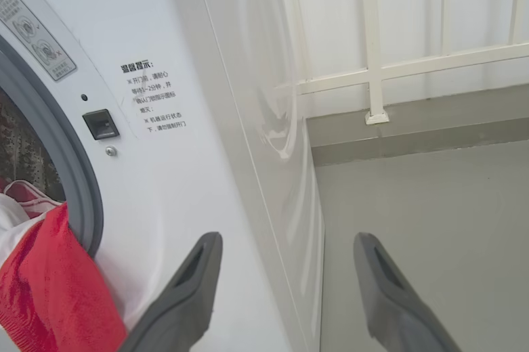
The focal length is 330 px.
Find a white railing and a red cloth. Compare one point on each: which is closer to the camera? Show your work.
White railing: pixel (492, 55), depth: about 87.1 cm
Red cloth: pixel (53, 308), depth: about 32.5 cm
Depths: 32.5 < 87.1
Closer: red cloth
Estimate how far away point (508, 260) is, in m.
0.600
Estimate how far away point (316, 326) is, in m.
0.523
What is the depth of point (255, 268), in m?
0.283
